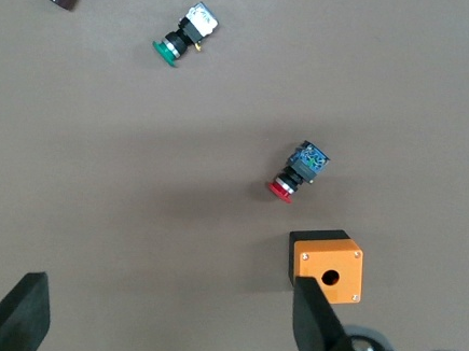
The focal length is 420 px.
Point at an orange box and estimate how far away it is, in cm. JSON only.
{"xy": [325, 255], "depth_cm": 50.8}
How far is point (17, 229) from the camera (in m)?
0.56
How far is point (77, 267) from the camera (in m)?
0.57
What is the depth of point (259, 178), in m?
0.55
